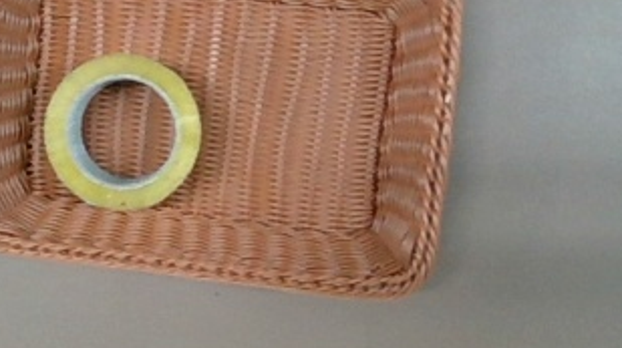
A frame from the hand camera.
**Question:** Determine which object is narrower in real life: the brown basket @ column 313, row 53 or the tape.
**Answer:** The tape.

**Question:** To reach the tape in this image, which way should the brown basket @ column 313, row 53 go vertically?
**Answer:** Down.

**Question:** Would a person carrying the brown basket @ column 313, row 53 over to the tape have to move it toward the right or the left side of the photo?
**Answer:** Left.

